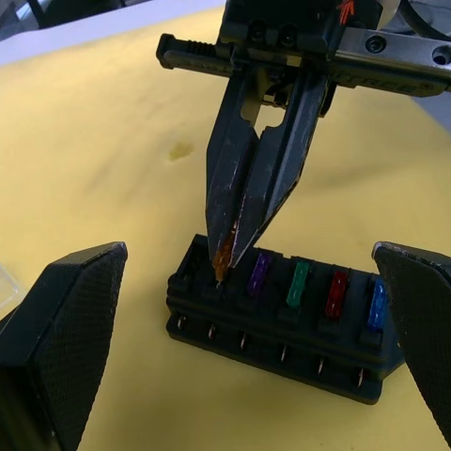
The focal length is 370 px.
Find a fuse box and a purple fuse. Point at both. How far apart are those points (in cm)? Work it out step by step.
Fuse box: pixel (305, 319), depth ≈ 14.2 cm
Purple fuse: pixel (259, 272), depth ≈ 15.0 cm
Difference in the image plane ≈ 2.4 cm
Depth difference = 15.0 - 14.2 = 0.8 cm
Straight-line distance = √(difference in the image plane² + depth difference²) = √(2.4² + 0.8²) = 2.5 cm
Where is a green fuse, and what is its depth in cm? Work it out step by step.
Position in the image: (293, 300)
Edges: (291, 307), (303, 261)
Size in pixels = √((303 - 291)² + (307 - 261)²) = 48 px
True size ≈ 2.0 cm
Depth = focal length × true size / size in pixels = 370 × 2.0 / 48 = 15.4 cm
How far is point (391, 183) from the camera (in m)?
0.213
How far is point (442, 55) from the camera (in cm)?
11.7
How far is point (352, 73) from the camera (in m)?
0.125
